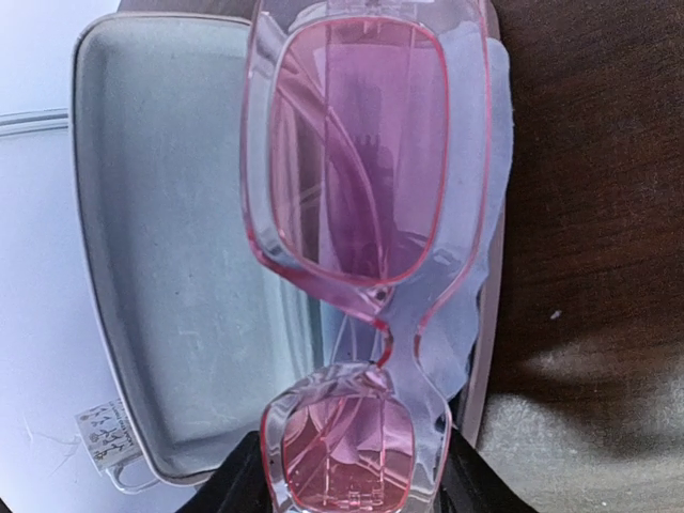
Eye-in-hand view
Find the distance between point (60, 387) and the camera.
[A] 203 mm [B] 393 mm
B
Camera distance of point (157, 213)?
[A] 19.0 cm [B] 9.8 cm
B
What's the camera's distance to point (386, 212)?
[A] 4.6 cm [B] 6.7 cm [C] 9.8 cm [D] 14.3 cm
B
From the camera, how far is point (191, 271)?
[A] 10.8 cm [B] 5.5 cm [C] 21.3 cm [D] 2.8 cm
A
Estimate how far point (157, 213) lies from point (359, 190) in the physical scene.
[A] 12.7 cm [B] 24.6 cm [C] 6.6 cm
C
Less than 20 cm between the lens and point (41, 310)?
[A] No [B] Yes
A
